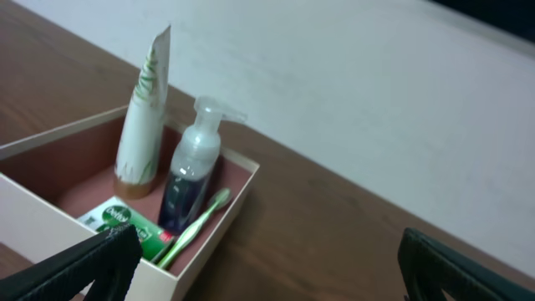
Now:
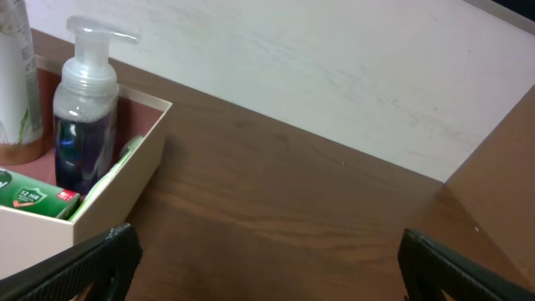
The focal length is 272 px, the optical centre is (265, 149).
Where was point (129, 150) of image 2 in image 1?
[216, 201]
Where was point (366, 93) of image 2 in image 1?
[453, 168]
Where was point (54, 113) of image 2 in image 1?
[170, 169]
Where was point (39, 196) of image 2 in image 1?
[146, 235]
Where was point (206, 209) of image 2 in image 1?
[273, 269]
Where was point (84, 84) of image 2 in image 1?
[196, 149]
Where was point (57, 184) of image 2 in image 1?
[158, 222]
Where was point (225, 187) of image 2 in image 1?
[292, 248]
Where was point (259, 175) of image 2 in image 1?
[326, 240]
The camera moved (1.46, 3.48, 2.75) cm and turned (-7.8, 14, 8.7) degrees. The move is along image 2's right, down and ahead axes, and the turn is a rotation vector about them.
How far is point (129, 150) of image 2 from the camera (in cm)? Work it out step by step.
Match in image 1: (216, 201)
Lens distortion: small
Without the rotation = (216, 201) rotated by (7.8, -14, -8.7) degrees = (151, 178)
Disparity in y = 178 − 150 = 28 px
Pixels from centre = 178 − 149 = 29 px
Depth = (focal length × move down − pixels from centre × move ahead) ÷ disparity = (272 × 3.48 − 29 × 2.75) ÷ 28 = (946.56 − 79.75) ÷ 28 = 866.81 ÷ 28 = 31.0 cm
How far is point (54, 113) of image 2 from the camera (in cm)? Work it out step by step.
Match in image 1: (170, 169)
Lens distortion: small
Without the rotation = (170, 169) rotated by (7.8, -14, -8.7) degrees = (89, 153)
Disparity in y = 153 − 113 = 40 px
Pixels from centre = 153 − 149 = 4 px
Depth = (focal length × move down − pixels from centre × move ahead) ÷ disparity = (272 × 3.48 − 4 × 2.75) ÷ 40 = (946.56 − 11) ÷ 40 = 935.56 ÷ 40 = 23.4 cm
